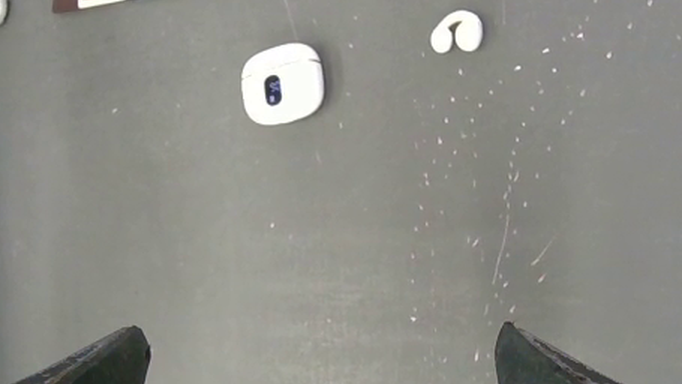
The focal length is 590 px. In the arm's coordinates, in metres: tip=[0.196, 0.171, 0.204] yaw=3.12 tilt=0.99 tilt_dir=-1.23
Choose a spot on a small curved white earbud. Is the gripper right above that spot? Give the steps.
Small curved white earbud: at (466, 23)
Going straight down, the gripper lands at: (495, 305)
Offset right in the image ≈ -0.010 m
Offset up in the image ≈ 0.150 m
Image right, in the arm's axes = (cos(yaw), sin(yaw)) = (cos(3.12), sin(3.12)) = (-1.000, 0.022)
Image up, in the arm's axes = (-sin(yaw), cos(yaw)) = (-0.022, -1.000)
Move = offset right × image right + offset up × image up = -0.010 × (-1.000, 0.022) + 0.150 × (-0.022, -1.000) = (0.007, -0.150) m
New position = tip + move = (0.196, 0.171) + (0.007, -0.150) = (0.203, 0.021) m
Length of the move = √(0.007² + (-0.150)²) = 0.150 m
Lined up (within 0.02 m)? 0.150 ≥ 0.02, so no
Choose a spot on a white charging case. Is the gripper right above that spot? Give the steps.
White charging case: at (284, 86)
Going straight down, the gripper lands at: (495, 305)
Offset right in the image ≈ -0.118 m
Offset up in the image ≈ 0.127 m
Image right, in the arm's axes = (cos(yaw), sin(yaw)) = (cos(3.12), sin(3.12)) = (-1.000, 0.022)
Image up, in the arm's axes = (-sin(yaw), cos(yaw)) = (-0.022, -1.000)
Move = offset right × image right + offset up × image up = -0.118 × (-1.000, 0.022) + 0.127 × (-0.022, -1.000) = (0.115, -0.130) m
New position = tip + move = (0.196, 0.171) + (0.115, -0.130) = (0.311, 0.041) m
Length of the move = √(0.115² + (-0.130)²) = 0.174 m
Lined up (within 0.02 m)? 0.174 ≥ 0.02, so no
